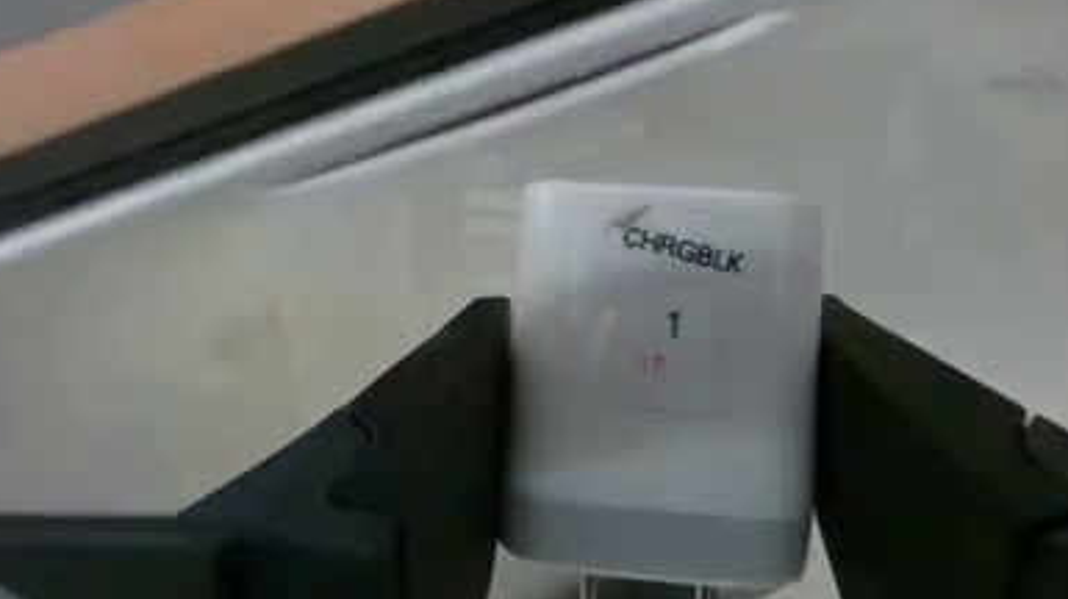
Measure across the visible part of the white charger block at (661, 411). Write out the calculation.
True size ≈ 3.6 cm
Endpoints: (653, 578), (672, 188)
Size in pixels = sqrt((672 - 653)^2 + (578 - 188)^2) = 390 px
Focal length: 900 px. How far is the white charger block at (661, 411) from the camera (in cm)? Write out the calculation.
Distance = focal length * true size / size in pixels = 900 * 3.6 / 390 = 8.3 cm
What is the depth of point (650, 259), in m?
0.083
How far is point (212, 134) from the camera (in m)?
0.150
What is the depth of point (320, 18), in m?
0.145
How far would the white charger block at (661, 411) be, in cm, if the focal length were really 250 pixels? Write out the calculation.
Distance = focal length * true size / size in pixels = 250 * 3.6 / 390 = 2.3 cm
